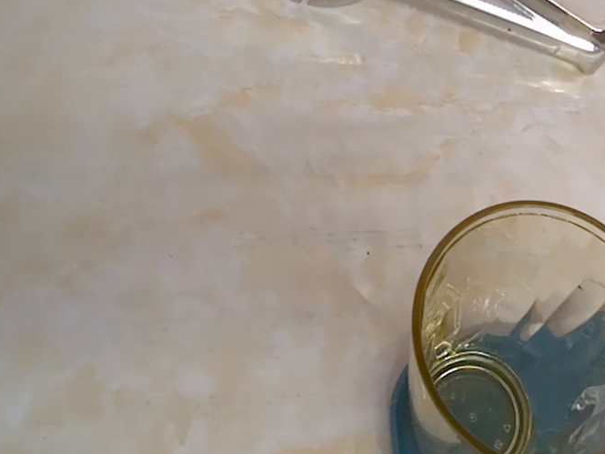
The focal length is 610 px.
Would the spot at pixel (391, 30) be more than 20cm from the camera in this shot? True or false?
True
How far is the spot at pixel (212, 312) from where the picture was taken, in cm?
32.8cm
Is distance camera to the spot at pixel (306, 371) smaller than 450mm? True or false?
True
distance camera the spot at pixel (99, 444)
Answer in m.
0.305m
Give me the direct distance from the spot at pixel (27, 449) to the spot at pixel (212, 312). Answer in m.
0.095m
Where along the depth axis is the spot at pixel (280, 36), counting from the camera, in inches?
15.7in
